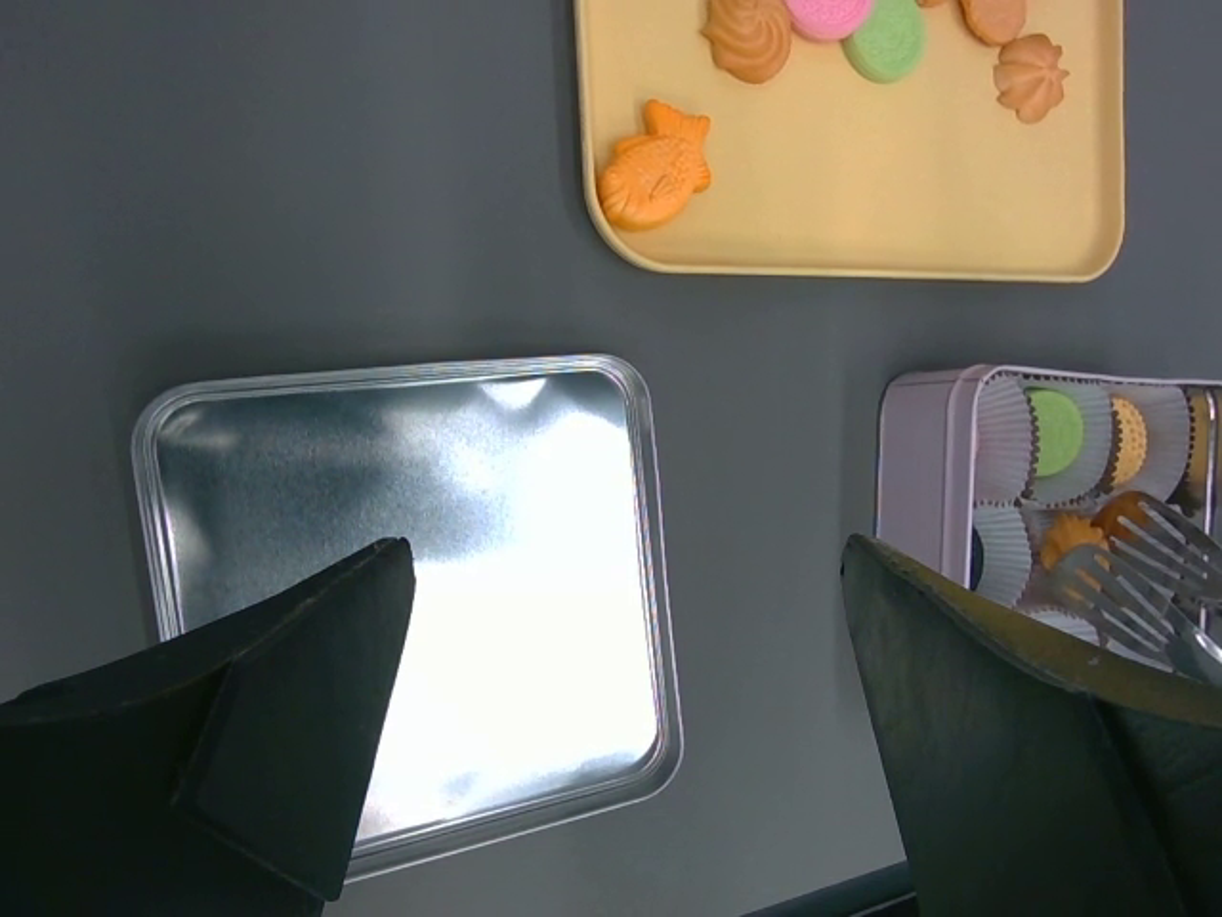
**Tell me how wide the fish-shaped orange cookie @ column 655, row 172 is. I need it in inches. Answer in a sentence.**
The fish-shaped orange cookie @ column 655, row 172 is approximately 1.5 in in width.

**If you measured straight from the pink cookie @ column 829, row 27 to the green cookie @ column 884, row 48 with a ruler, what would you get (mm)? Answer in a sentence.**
As the crow flies, the pink cookie @ column 829, row 27 to the green cookie @ column 884, row 48 is 34 mm.

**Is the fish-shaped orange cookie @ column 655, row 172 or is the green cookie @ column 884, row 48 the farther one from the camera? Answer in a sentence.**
Of the fish-shaped orange cookie @ column 655, row 172 and the green cookie @ column 884, row 48, the one sitting further away is the green cookie.

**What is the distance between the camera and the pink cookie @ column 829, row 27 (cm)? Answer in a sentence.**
Relative to the camera, the pink cookie @ column 829, row 27 sits at a depth of 32.7 cm.

